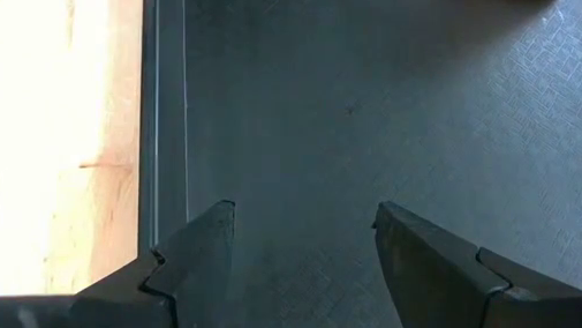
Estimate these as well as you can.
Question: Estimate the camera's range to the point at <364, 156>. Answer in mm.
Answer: The camera is 230mm from the point at <364, 156>.

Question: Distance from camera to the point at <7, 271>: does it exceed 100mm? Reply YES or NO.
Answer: YES

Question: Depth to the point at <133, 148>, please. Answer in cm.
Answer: 21.7cm or so.

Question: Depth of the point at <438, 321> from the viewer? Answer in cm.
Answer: About 7.7cm from the camera.

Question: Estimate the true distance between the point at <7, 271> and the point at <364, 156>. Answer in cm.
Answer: Approximately 20.6cm.

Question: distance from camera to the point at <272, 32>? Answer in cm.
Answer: Maybe 25.0cm.

